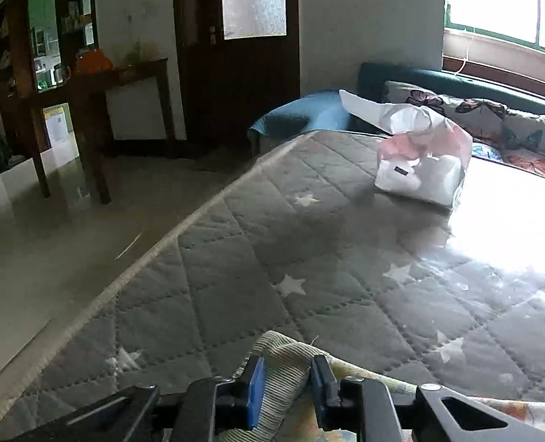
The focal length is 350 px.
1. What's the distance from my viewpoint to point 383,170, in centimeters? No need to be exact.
around 33 centimeters
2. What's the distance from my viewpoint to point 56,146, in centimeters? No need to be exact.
around 333 centimeters
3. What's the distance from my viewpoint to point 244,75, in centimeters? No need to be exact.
around 218 centimeters
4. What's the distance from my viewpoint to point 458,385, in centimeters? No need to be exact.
around 15 centimeters
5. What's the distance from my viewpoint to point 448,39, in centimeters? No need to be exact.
around 184 centimeters
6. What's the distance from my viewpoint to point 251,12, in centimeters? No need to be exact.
around 211 centimeters
